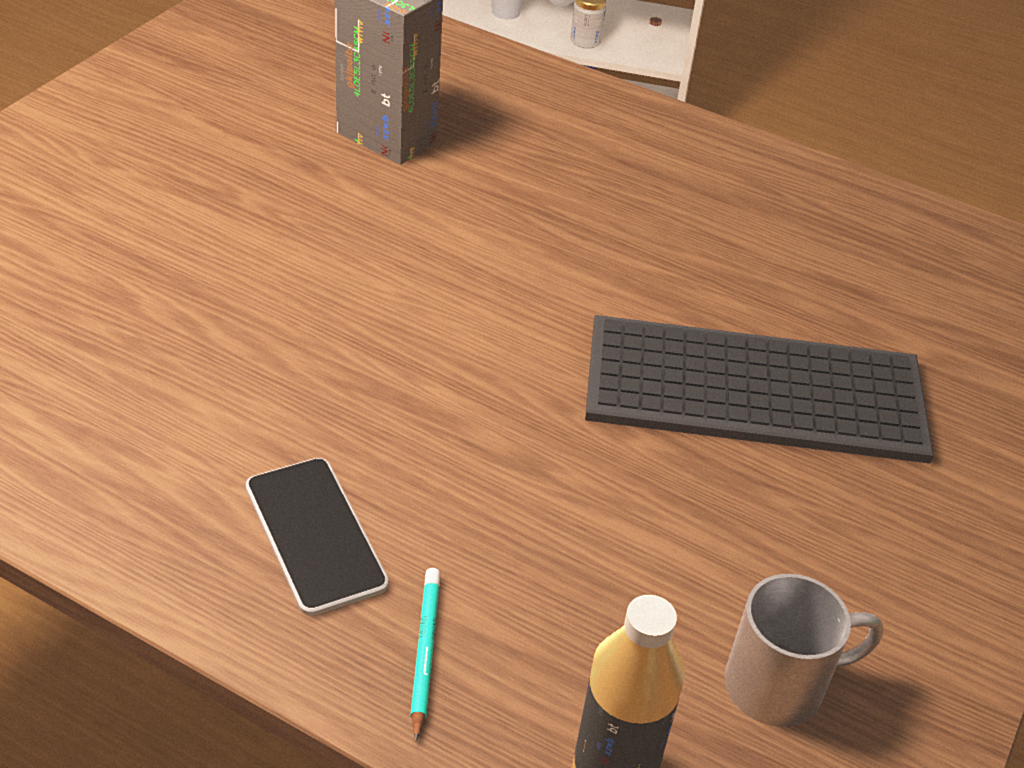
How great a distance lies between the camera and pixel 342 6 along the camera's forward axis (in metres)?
1.380

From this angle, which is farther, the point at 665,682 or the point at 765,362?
the point at 765,362

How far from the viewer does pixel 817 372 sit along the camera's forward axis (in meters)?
1.249

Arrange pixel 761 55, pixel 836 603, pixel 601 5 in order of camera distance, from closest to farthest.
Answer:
pixel 836 603
pixel 601 5
pixel 761 55

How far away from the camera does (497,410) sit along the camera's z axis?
47.39 inches

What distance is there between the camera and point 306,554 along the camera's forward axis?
1.063 metres

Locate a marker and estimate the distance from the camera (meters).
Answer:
[425, 650], 1.004 meters

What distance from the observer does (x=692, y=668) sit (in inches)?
40.31

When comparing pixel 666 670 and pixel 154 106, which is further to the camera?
pixel 154 106

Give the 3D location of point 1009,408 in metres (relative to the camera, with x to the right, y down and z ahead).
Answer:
(0.452, 0.022, 1.255)

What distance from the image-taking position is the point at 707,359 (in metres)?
1.247

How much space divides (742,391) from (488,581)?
1.010 feet

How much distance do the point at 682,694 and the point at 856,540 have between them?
221mm

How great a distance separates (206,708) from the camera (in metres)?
1.871

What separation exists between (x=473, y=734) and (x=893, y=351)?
579mm

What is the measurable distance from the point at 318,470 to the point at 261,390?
0.115m

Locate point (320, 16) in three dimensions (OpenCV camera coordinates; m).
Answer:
(-0.231, -0.443, 1.666)

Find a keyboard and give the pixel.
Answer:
(757, 389)

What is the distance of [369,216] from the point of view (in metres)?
1.389
